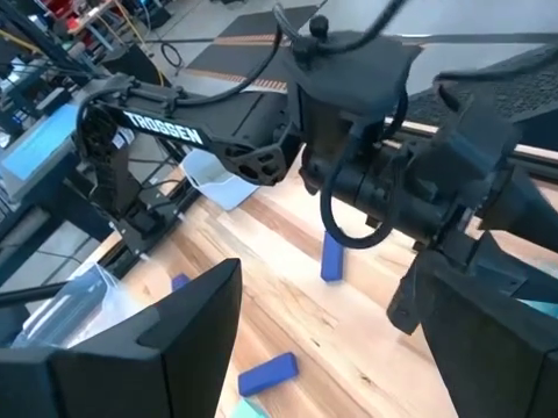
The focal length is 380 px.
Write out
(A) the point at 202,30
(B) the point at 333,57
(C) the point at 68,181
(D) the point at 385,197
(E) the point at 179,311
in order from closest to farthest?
(E) the point at 179,311 → (B) the point at 333,57 → (D) the point at 385,197 → (C) the point at 68,181 → (A) the point at 202,30

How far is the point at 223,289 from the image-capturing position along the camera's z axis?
0.290 feet

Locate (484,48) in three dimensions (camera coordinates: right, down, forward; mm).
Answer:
(1081, -849, 1932)

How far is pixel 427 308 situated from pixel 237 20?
484.6 centimetres

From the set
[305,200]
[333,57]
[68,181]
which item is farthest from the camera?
[68,181]

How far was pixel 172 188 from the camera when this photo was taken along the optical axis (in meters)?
0.85

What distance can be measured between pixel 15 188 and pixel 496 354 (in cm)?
122.1

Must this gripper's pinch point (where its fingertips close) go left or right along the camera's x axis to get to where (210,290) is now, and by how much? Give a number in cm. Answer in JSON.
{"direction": "left", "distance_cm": 3.0}

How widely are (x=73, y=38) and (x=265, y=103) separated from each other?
5.31 metres

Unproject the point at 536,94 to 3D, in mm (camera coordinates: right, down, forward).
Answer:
(589, -262, 832)

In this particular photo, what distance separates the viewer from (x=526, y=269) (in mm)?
233

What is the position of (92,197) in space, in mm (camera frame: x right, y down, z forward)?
(-345, -20, 710)

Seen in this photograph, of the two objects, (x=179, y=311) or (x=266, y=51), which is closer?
(x=179, y=311)

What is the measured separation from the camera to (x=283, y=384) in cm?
44.0

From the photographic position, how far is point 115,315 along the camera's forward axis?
27.17 inches

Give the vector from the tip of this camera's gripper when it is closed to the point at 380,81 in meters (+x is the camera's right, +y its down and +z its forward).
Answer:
(0.046, -0.095, 0.114)

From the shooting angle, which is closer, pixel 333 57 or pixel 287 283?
pixel 333 57

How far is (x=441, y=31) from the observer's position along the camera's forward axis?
224.2 centimetres

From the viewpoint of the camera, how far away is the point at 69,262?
114.3 cm

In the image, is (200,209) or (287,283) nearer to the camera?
(287,283)

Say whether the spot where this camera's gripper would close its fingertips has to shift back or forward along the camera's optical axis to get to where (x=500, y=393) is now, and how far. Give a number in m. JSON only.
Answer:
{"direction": "back", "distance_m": 0.040}

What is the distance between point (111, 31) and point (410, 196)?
5686 millimetres

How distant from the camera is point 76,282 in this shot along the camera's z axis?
706 mm

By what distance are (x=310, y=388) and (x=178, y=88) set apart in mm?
353

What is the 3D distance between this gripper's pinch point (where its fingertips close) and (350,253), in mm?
406

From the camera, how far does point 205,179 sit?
2.507 ft

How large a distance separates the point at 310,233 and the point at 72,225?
2.969 ft
